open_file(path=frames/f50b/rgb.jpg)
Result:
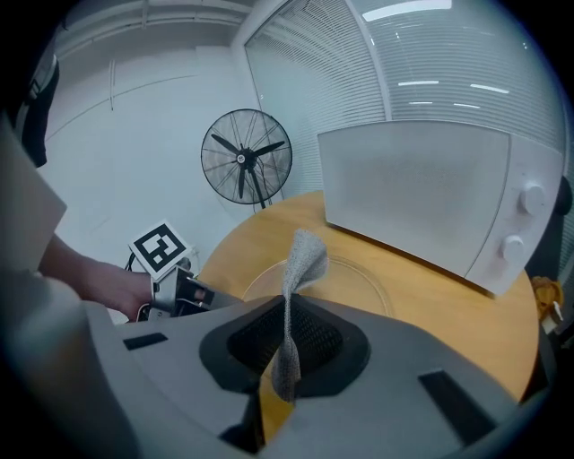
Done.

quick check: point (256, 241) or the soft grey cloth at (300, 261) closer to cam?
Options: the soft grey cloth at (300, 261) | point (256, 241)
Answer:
the soft grey cloth at (300, 261)
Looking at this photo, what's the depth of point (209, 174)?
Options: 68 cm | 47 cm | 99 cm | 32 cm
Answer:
99 cm
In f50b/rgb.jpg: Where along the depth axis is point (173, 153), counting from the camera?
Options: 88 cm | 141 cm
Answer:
88 cm
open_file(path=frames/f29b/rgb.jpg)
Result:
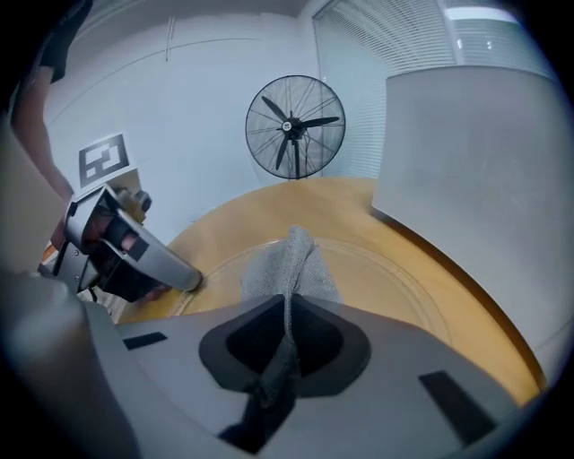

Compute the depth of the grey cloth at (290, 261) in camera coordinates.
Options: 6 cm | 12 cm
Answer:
12 cm
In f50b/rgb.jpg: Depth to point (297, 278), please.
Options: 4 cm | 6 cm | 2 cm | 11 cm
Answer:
11 cm
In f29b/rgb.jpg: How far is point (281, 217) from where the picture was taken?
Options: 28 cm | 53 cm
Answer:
28 cm
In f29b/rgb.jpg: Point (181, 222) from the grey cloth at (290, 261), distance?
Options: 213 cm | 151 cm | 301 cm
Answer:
151 cm
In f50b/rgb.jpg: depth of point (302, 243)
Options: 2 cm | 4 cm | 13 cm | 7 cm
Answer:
13 cm
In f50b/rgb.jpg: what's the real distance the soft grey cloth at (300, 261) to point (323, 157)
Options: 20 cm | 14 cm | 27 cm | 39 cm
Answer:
27 cm
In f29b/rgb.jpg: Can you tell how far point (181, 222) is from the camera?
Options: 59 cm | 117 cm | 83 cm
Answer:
117 cm
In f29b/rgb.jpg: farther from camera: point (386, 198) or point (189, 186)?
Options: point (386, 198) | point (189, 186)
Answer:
point (189, 186)
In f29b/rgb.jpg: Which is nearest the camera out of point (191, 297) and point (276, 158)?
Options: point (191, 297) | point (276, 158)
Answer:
point (191, 297)
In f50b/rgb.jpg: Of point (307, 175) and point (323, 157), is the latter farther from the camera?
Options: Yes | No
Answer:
No
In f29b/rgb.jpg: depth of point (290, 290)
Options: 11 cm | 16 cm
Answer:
11 cm
